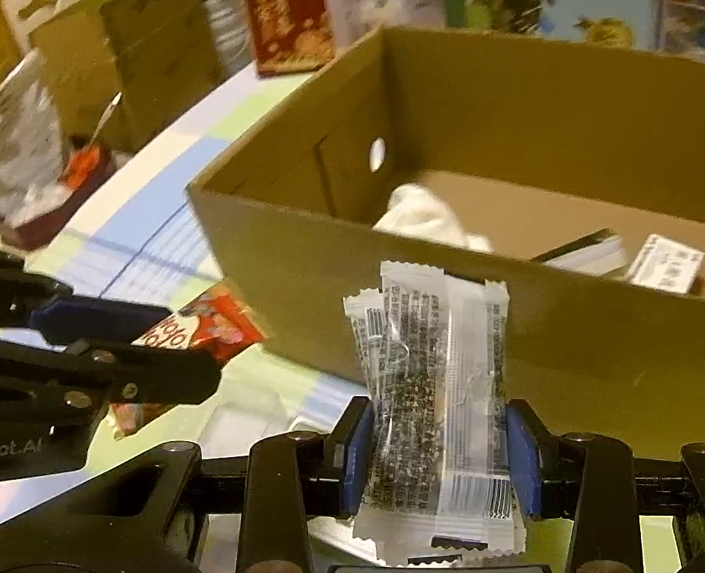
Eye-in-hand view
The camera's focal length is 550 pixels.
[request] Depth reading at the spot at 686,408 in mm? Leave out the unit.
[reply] 203
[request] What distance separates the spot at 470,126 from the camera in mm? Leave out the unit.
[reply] 409
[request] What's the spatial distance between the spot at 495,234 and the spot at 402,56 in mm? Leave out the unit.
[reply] 149
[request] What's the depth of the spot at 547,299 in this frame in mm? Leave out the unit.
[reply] 200
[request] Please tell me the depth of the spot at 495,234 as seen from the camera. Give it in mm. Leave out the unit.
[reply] 393
